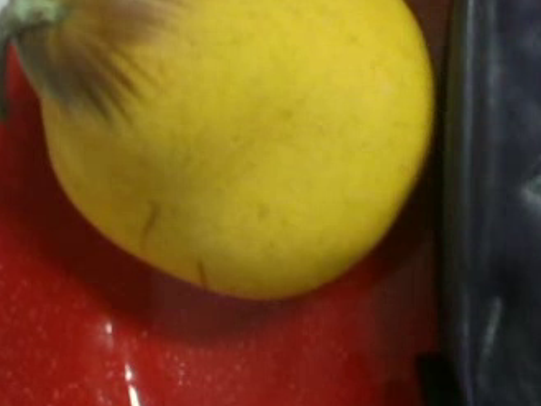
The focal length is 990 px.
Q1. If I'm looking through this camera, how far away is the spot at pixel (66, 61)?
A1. 0.160 meters

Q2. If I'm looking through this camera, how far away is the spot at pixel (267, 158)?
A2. 0.167 meters

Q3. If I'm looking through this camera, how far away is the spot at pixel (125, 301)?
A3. 0.227 meters

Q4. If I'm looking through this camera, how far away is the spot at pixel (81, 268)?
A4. 0.224 meters

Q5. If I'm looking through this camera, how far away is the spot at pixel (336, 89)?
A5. 0.166 meters

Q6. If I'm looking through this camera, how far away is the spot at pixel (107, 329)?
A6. 0.227 meters

